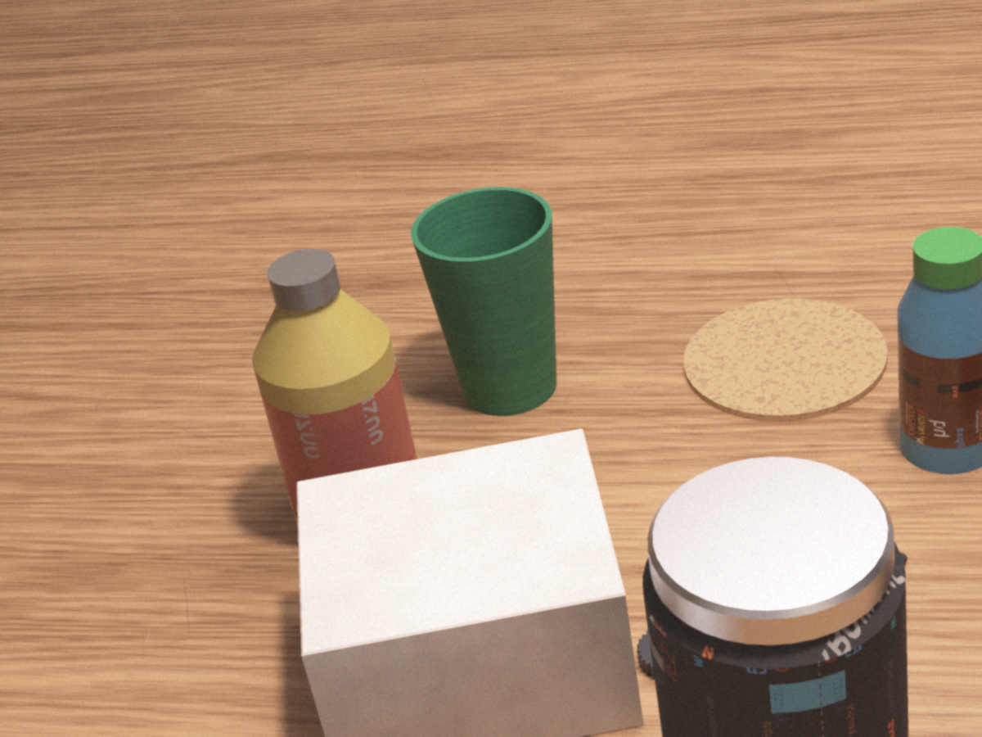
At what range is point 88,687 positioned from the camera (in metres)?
0.768

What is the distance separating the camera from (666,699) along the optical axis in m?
0.596

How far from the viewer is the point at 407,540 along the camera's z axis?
70.4 centimetres

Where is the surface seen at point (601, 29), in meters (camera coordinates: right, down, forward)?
(0.079, -0.242, 1.247)

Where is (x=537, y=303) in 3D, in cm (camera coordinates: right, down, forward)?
(2.2, -3.2, 84.9)

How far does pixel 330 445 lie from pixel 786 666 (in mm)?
285

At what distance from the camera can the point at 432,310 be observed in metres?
0.976

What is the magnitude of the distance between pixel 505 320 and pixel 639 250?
0.176 m

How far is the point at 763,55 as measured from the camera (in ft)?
3.854

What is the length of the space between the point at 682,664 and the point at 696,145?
1.870 ft

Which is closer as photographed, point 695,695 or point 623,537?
point 695,695

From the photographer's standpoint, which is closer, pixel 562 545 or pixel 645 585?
pixel 645 585

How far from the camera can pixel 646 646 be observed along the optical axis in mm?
726

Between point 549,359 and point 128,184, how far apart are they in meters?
0.407

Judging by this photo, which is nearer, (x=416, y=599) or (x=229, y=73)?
(x=416, y=599)

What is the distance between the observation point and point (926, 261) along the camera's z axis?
2.449 ft

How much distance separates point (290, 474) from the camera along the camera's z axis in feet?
2.622

